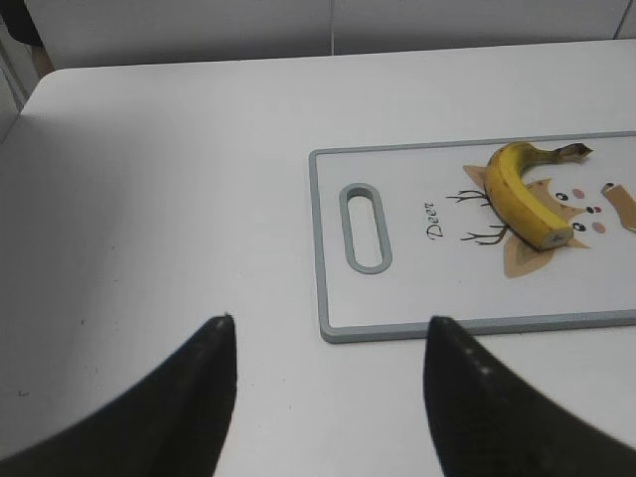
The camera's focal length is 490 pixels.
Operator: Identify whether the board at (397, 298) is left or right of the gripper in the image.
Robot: right
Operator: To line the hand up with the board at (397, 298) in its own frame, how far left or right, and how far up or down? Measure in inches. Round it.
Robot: 2 in to the right, 5 in down
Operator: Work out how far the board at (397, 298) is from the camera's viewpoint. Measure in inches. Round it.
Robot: 16 in
